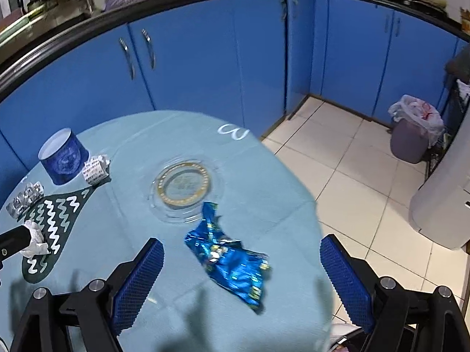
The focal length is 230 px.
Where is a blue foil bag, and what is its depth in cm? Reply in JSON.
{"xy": [232, 266], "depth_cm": 15.0}
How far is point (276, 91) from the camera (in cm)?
107.1
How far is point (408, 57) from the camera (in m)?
0.814
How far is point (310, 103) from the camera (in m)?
1.404
